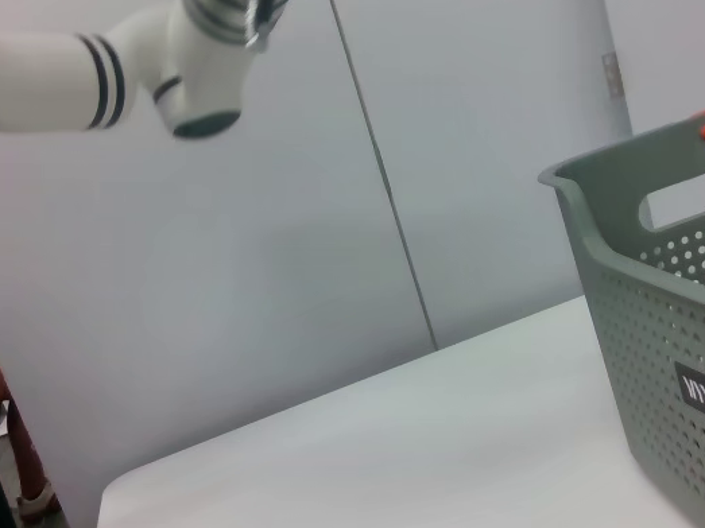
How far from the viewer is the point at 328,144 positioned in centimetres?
80.9

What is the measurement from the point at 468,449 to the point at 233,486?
7.99 inches

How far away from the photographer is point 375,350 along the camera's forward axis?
85.1cm

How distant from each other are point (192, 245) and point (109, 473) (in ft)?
0.784

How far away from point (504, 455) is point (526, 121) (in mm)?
387

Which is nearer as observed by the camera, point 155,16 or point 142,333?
point 155,16

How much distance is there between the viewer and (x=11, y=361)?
0.790 m

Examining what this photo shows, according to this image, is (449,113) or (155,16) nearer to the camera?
(155,16)

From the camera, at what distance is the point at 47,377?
0.797m

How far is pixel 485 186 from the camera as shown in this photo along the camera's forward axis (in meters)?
0.843

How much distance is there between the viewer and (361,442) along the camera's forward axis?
2.232 ft

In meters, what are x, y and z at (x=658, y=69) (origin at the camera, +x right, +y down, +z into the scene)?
(0.287, -0.183, 0.767)

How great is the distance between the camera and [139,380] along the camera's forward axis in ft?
2.658

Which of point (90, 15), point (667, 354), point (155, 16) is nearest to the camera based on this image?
point (667, 354)

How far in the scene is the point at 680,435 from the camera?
0.415 meters

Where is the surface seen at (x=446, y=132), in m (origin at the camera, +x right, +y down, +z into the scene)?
(0.096, -0.134, 0.826)

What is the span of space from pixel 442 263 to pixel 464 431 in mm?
250

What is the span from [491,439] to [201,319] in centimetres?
33.2

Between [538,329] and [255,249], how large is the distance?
0.954ft

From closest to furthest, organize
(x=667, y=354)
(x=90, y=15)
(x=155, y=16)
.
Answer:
1. (x=667, y=354)
2. (x=155, y=16)
3. (x=90, y=15)

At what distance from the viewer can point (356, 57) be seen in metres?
0.797

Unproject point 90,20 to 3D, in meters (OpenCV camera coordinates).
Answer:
(-0.237, -0.221, 0.750)
